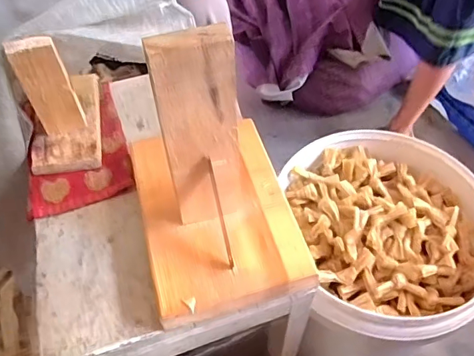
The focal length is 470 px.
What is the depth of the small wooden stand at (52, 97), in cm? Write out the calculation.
Edge pixels: (44, 36), (75, 171)
Physical size: about 14.8 cm
Size in pixels = sqrt((75 - 44)^2 + (171 - 36)^2) = 139 px
Depth = focal length * physical size / size in pixels = 470 * 14.8 / 139 = 50.0 cm
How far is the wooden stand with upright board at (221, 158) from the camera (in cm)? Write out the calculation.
Edge pixels: (170, 33), (239, 310)
Physical size: about 23.0 cm
Size in pixels = sqrt((239 - 170)^2 + (310 - 33)^2) = 285 px
Depth = focal length * physical size / size in pixels = 470 * 23.0 / 285 = 37.9 cm
